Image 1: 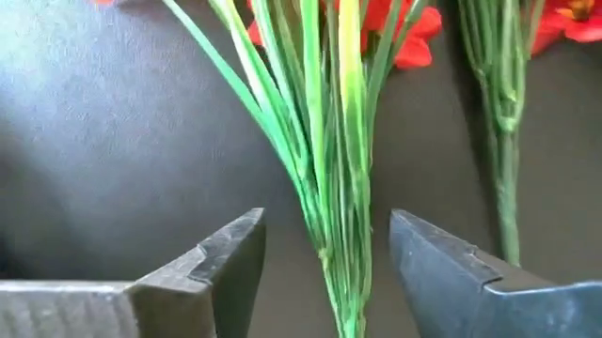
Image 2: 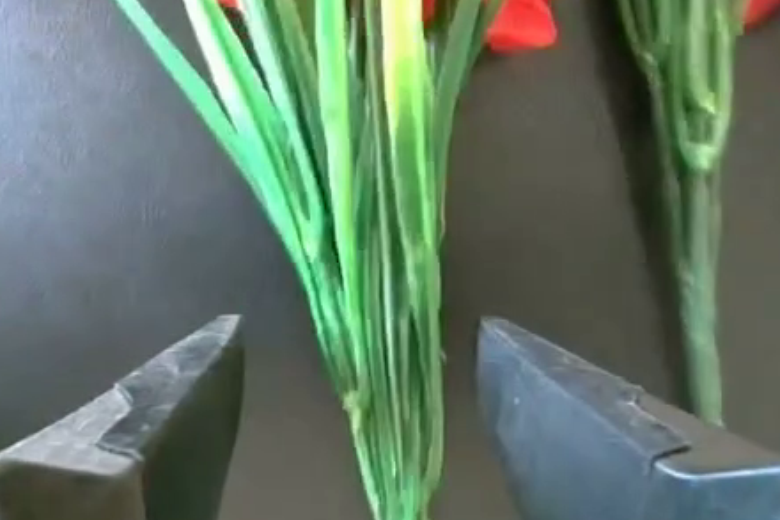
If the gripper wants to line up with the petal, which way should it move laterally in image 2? Right
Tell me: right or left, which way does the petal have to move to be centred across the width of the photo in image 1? Left
